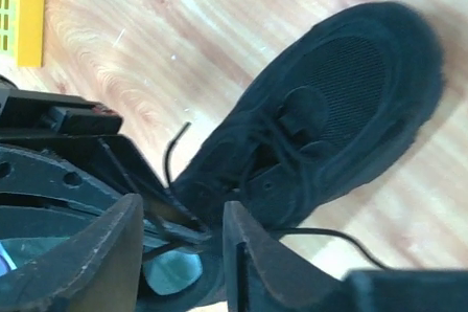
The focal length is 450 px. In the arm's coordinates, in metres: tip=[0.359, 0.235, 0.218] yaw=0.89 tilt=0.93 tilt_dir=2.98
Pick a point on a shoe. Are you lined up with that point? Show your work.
Shoe: pixel (331, 112)
Going straight down, the gripper lands at: (317, 163)
Offset right in the picture ≈ 0.007 m
Offset up in the picture ≈ 0.028 m
Picture right, in the arm's axes = (cos(yaw), sin(yaw)) = (cos(0.89), sin(0.89)) = (0.629, 0.777)
Picture up, in the arm's axes = (-sin(yaw), cos(yaw)) = (-0.777, 0.629)
Move = offset right × picture right + offset up × picture up = 0.007 × (0.629, 0.777) + 0.028 × (-0.777, 0.629) = (-0.017, 0.023) m
Goal = tip + move = (0.359, 0.235) + (-0.017, 0.023) = (0.342, 0.258) m
Distance to move = √((-0.017)² + 0.023²) = 0.029 m
Lined up (within 0.02 m)? 0.029 ≥ 0.02, so no
